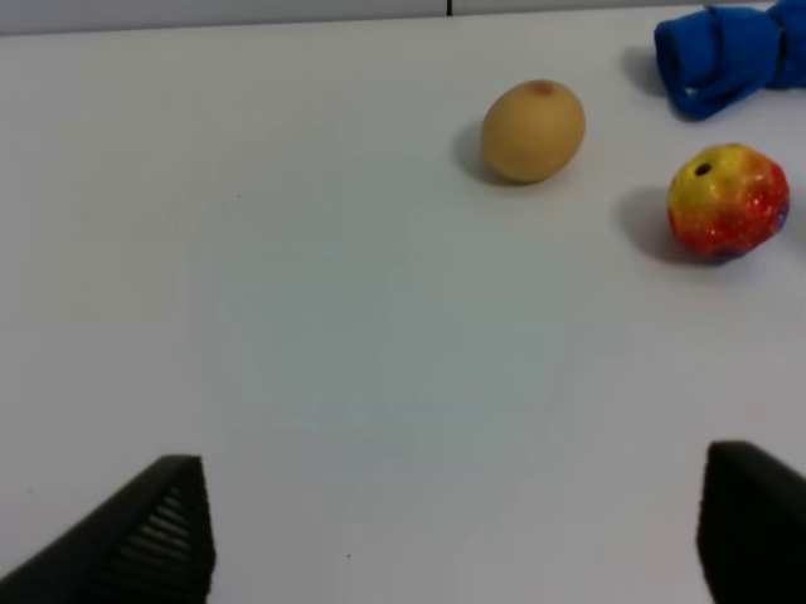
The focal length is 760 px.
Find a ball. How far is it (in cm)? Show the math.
Position in the image: (729, 203)
Endpoints: (687, 162), (765, 240)
Apparent span = √((765 − 687)² + (240 − 162)²) = 110 px
Real span ≈ 6.4 cm
Depth = focal length × real span ÷ apparent span = 760 × 6.4 ÷ 110 = 44.2 cm
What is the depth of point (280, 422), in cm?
41.9
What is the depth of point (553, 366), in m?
0.440
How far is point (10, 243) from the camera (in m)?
0.505
